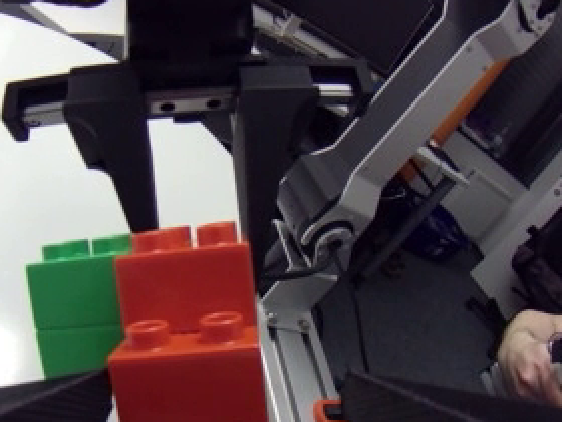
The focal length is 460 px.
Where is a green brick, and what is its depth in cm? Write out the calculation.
Position in the image: (73, 278)
Edge pixels: (77, 242), (83, 327)
Size in pixels = sqrt((83 - 77)**2 + (327 - 242)**2) = 85 px
Physical size ~ 2.4 cm
Distance = focal length * physical size / size in pixels = 460 * 2.4 / 85 = 13.0 cm
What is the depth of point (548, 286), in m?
2.206
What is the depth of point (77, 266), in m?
0.120
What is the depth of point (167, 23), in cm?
16.0
